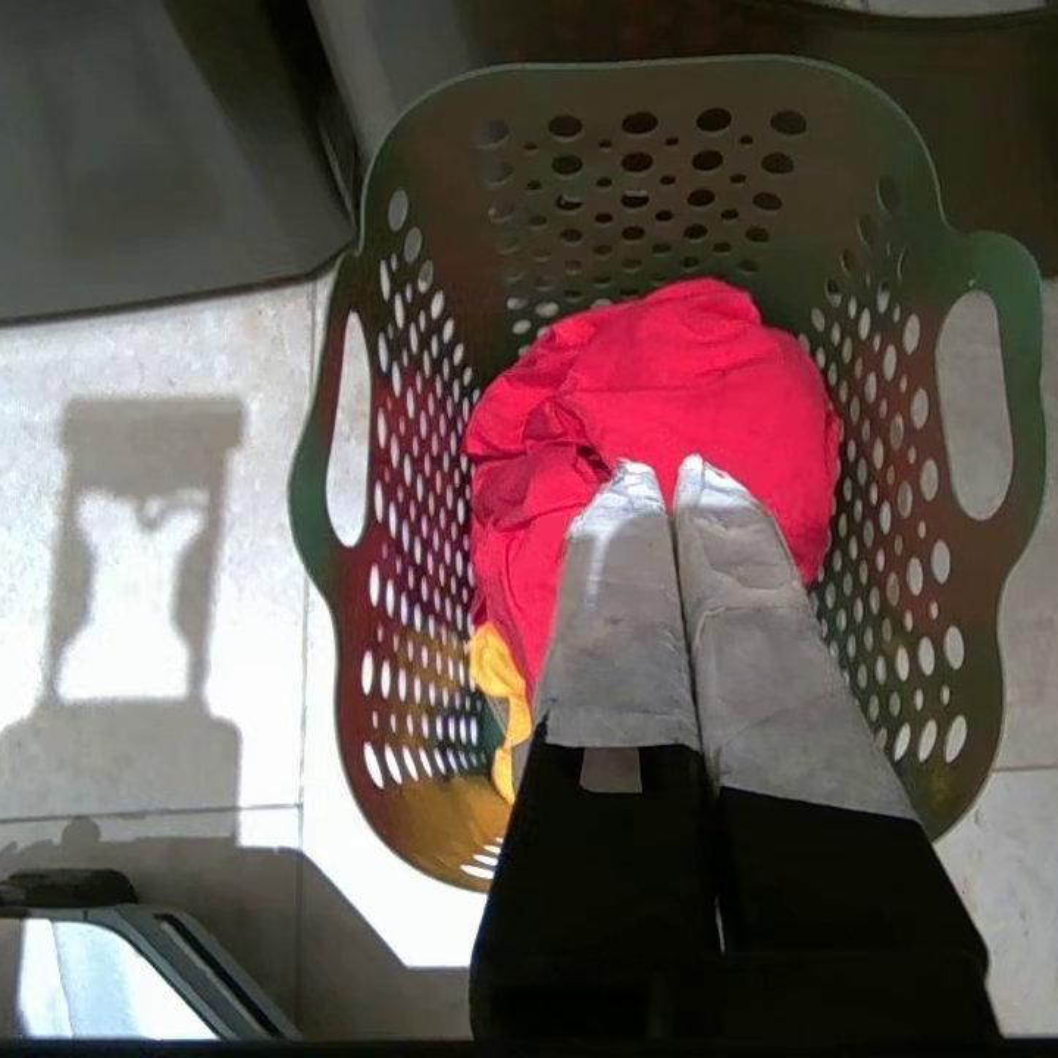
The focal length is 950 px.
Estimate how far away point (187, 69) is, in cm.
54.0
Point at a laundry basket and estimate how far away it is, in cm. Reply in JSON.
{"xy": [576, 185], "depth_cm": 54.1}
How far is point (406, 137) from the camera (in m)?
0.467
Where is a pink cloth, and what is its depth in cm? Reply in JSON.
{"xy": [654, 379], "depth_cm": 57.1}
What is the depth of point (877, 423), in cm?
50.6
